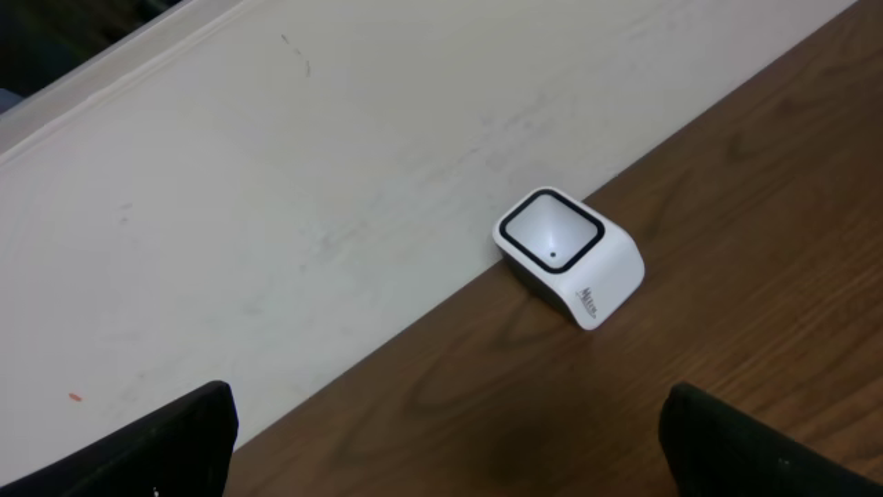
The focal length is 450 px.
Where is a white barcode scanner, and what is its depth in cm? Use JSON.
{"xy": [571, 254], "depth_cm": 40.6}
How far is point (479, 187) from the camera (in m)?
0.49
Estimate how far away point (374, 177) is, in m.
0.44
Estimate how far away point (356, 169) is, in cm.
42.7
